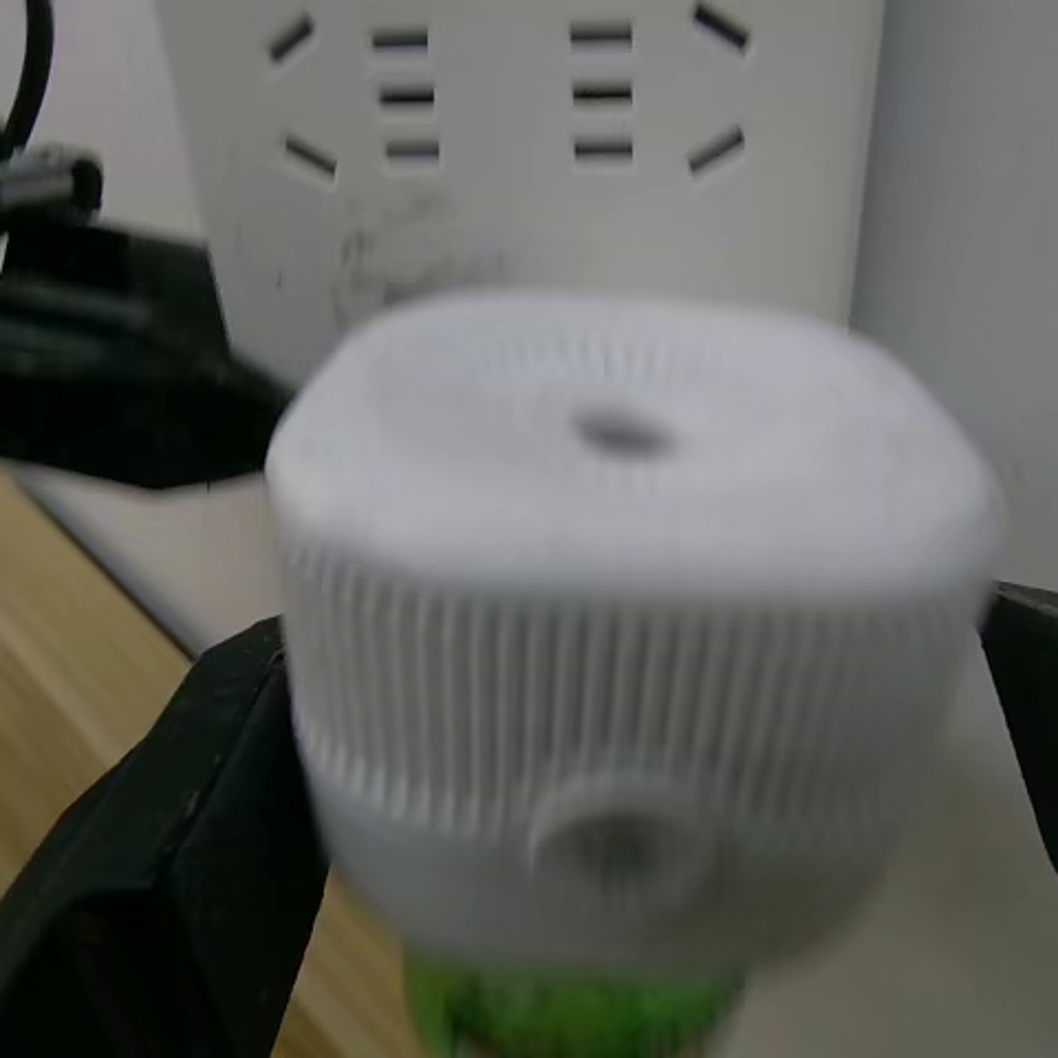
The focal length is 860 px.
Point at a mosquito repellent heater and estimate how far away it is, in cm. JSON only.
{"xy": [635, 567], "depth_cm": 5.8}
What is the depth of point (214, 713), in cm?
6.8
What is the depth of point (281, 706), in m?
0.070
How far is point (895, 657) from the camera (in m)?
0.067
